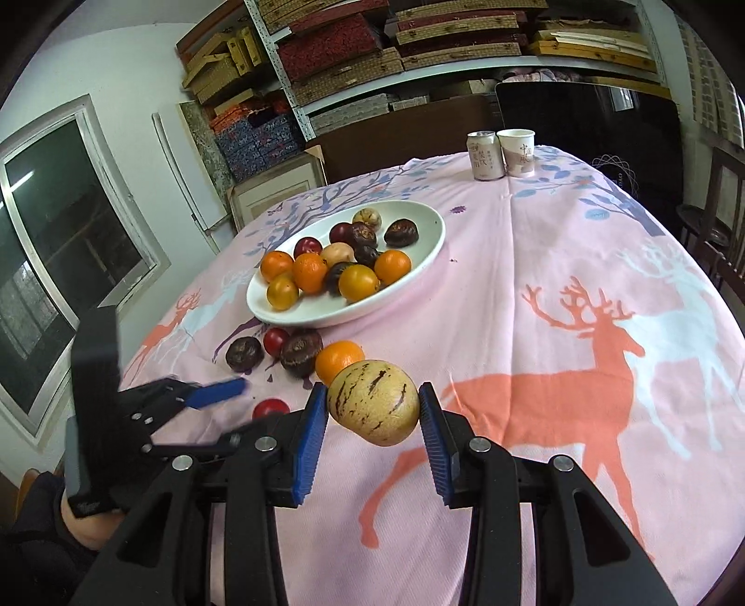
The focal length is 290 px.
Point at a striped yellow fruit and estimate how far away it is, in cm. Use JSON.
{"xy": [373, 403], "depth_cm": 10.6}
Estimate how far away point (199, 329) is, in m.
0.387
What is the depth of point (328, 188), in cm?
73.8
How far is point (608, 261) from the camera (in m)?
0.216
